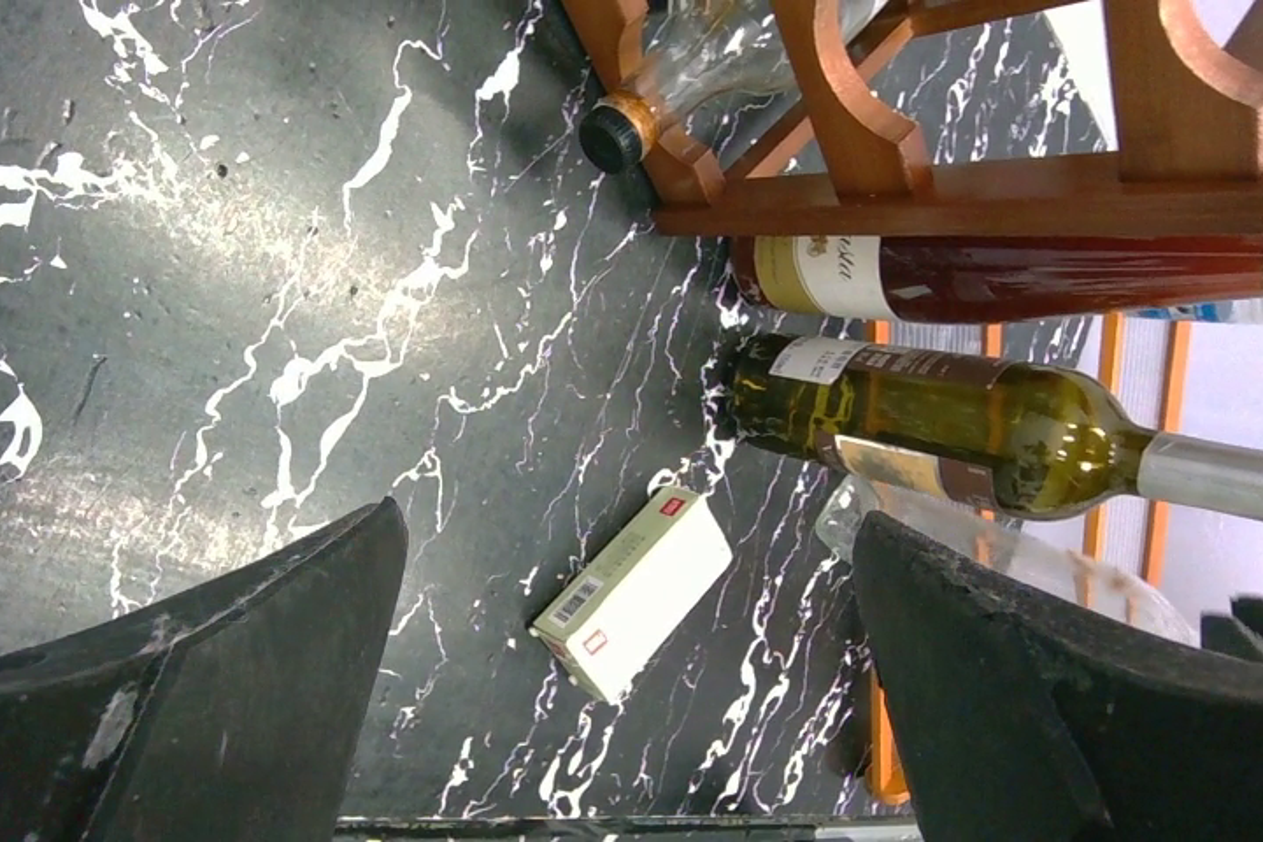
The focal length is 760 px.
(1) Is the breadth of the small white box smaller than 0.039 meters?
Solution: No.
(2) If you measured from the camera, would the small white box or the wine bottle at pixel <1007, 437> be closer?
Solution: wine bottle
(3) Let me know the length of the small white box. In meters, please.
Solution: 0.115
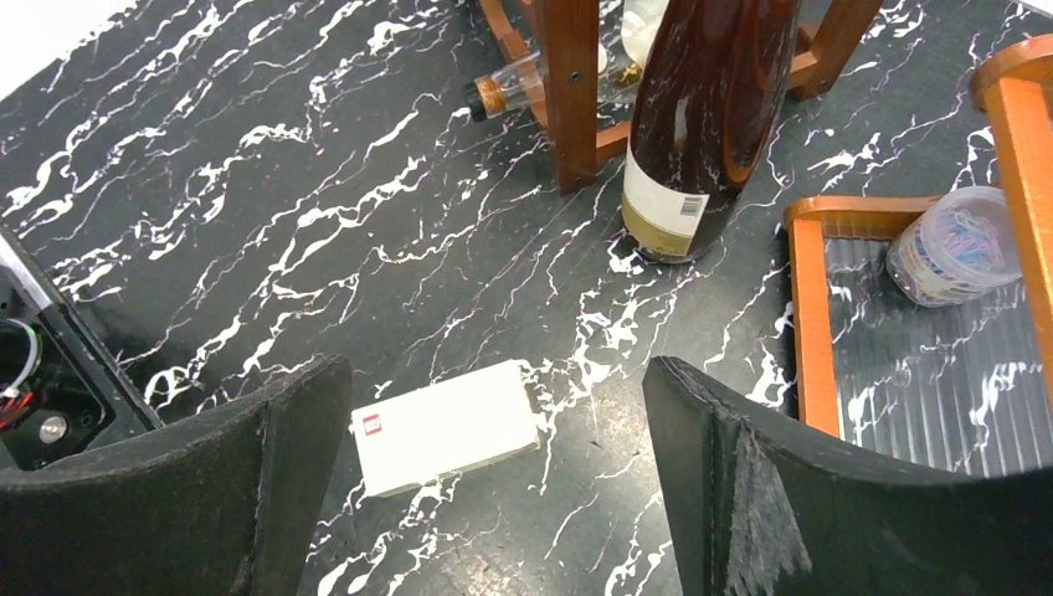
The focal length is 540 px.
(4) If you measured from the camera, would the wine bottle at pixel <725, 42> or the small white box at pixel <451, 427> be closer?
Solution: wine bottle
